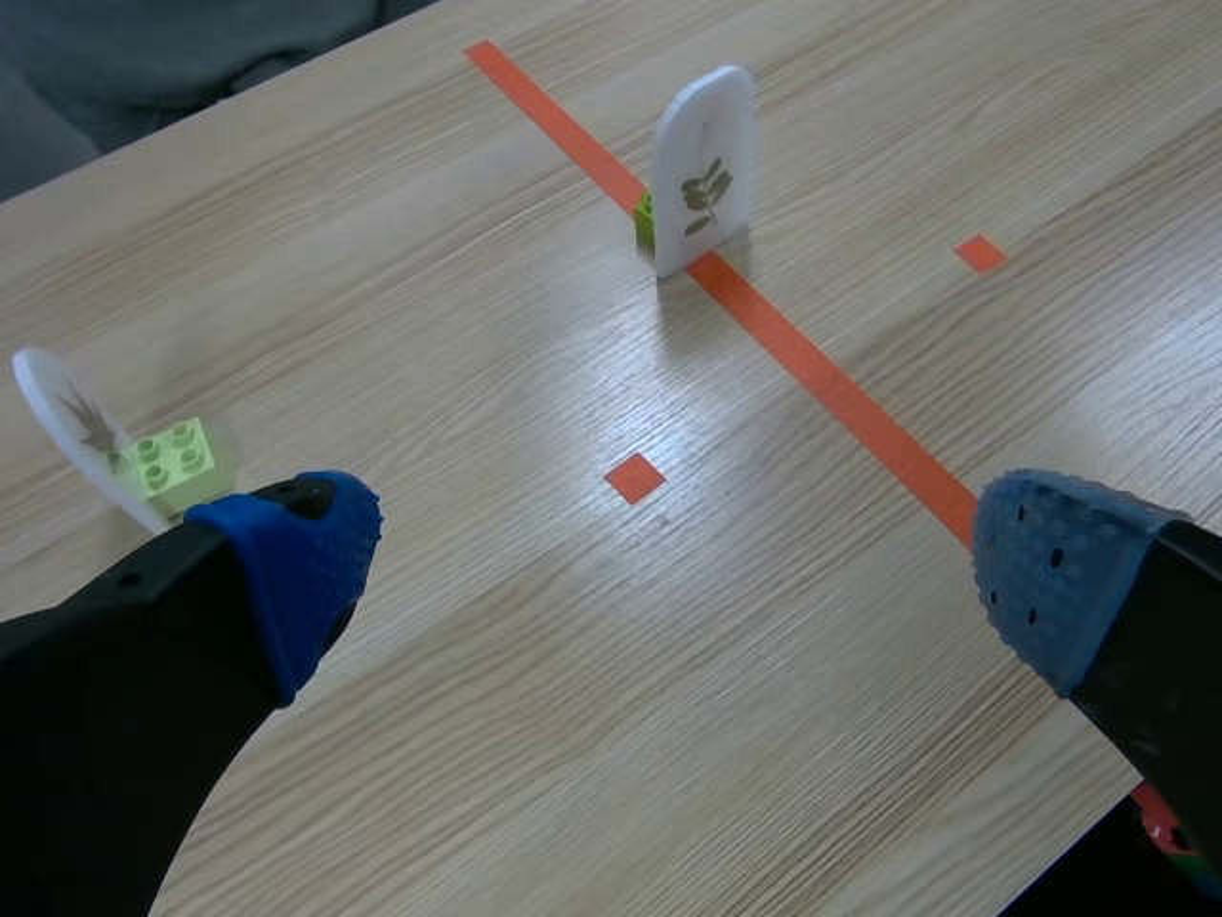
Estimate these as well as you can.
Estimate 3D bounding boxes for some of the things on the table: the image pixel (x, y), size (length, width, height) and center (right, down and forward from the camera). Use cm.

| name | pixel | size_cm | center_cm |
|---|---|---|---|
| white plant marker | [86, 434] | [6.2, 1.6, 8.8] | [-20.8, 0.3, 31.3] |
| white plant marker | [705, 142] | [5.7, 1.6, 9.0] | [4.2, -12.8, 35.2] |

